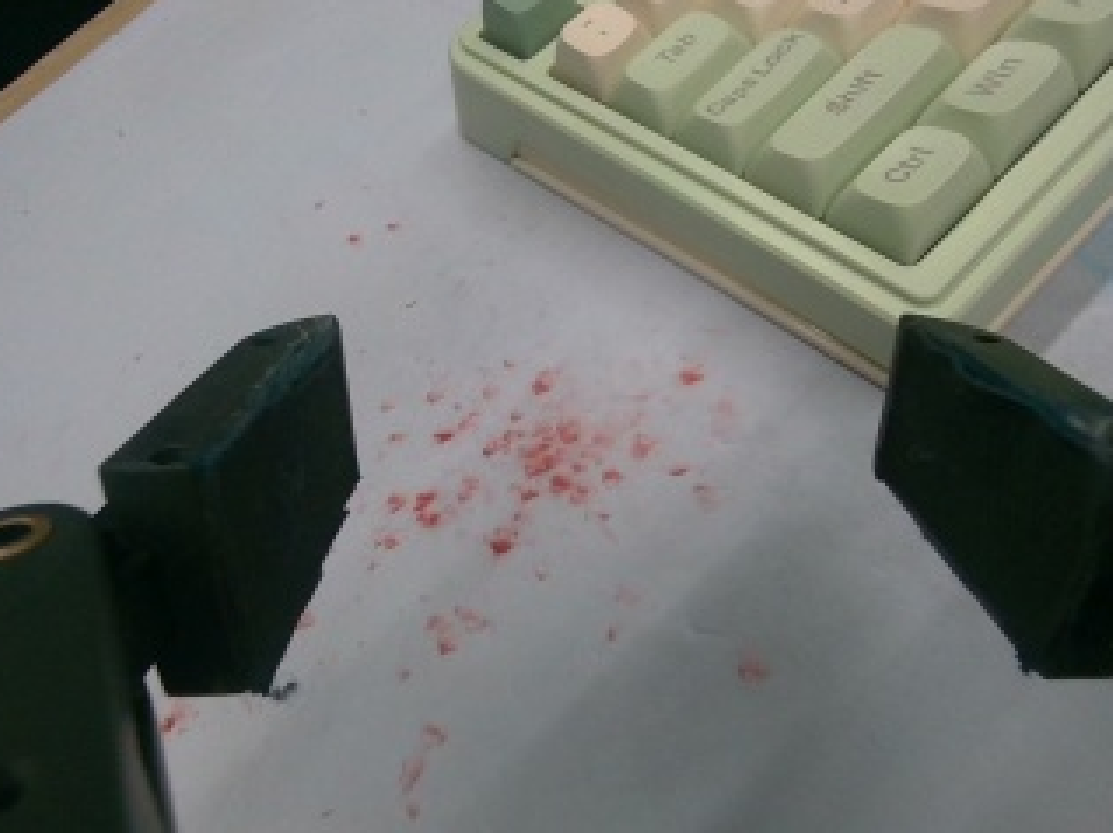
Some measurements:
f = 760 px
> If the image were rotated 180 degrees, which side would the Ctrl key at pixel column 901, row 208 be on, left or right?
left
> If one arm comes in from the left edge of the photo and another from the right, which arm is nearer to the keyboard at pixel column 869, row 152, right or left?
right
